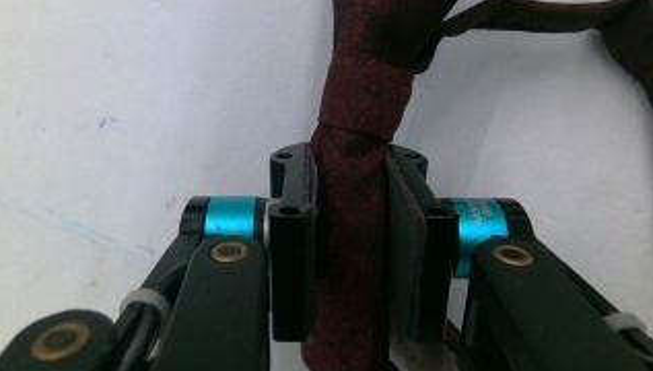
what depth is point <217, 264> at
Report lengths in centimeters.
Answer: 6.7 cm or so.
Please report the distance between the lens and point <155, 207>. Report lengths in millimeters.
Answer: The depth is 138 mm.
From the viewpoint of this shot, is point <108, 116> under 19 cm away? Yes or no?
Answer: Yes.
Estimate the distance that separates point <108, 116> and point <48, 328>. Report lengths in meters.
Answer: About 0.100 m.
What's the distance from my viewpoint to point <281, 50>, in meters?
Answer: 0.129 m, roughly.
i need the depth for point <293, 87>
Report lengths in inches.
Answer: The depth is 5.0 in.
